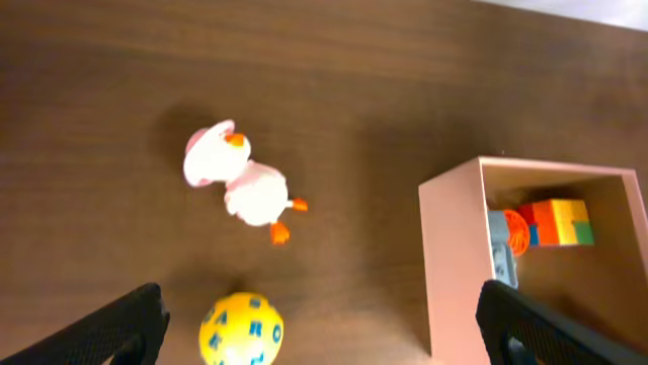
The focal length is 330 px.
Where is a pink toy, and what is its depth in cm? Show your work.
Location: (219, 148)
Edge pixels: (193, 134), (288, 236)
Span in the image = √((288 - 193)² + (236 - 134)²) = 139 px
Actual span ≈ 13.1 cm
Distance from the camera = focal length × actual span / span in the image = 330 × 13.1 / 139 = 31.1 cm
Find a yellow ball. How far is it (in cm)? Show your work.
Location: (241, 327)
Edge pixels: (200, 329), (282, 329)
Span in the image = 282 - 200 = 82 px
Actual span ≈ 6.4 cm
Distance from the camera = focal length × actual span / span in the image = 330 × 6.4 / 82 = 25.8 cm
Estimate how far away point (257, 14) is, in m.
0.39
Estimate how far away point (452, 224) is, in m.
0.32
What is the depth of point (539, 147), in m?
0.45
